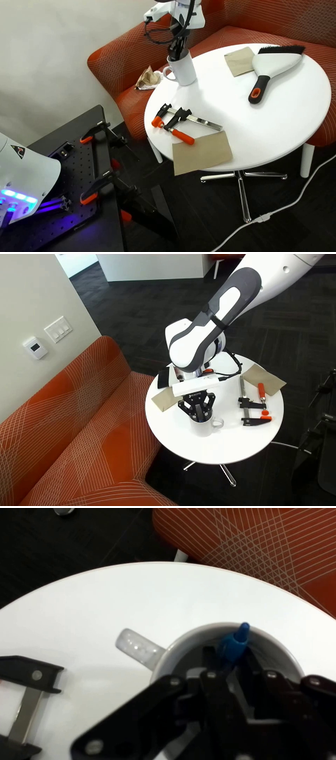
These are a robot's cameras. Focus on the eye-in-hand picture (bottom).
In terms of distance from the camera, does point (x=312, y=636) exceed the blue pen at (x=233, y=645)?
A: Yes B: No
A
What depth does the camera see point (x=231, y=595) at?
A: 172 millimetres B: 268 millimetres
B
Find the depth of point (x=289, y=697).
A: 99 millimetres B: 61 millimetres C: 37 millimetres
A
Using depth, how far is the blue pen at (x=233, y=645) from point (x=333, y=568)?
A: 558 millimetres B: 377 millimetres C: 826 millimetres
A
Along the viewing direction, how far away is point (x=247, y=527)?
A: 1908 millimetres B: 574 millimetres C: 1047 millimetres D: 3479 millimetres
B
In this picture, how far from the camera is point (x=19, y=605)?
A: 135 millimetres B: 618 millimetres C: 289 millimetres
C
